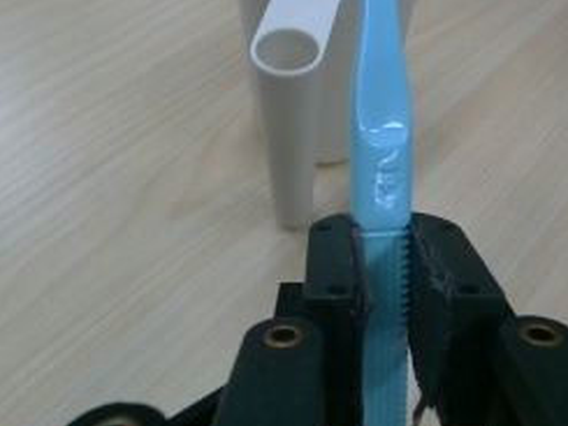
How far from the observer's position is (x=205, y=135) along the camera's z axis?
0.267 m

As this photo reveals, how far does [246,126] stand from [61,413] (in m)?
0.155

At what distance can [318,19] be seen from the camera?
0.528 feet

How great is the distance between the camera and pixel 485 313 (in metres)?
0.071

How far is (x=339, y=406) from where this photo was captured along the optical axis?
76 millimetres

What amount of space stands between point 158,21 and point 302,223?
0.173 m

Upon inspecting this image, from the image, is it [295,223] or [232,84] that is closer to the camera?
[295,223]

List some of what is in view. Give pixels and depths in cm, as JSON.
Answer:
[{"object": "cup", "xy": [323, 56], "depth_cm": 14.9}, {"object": "toothbrush", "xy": [381, 114], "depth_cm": 9.1}]

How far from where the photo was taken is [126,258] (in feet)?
0.748

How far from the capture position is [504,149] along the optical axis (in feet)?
0.841

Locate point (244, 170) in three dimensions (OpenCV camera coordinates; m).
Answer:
(-0.019, -0.021, 0.253)

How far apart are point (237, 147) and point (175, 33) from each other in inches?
3.92

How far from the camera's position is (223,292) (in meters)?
0.217

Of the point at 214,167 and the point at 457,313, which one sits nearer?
the point at 457,313

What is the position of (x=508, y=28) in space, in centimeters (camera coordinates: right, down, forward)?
(14.6, -12.0, 31.2)

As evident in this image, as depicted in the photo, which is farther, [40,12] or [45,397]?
[40,12]

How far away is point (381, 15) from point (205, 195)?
0.547 ft

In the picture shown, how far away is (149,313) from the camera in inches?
8.38
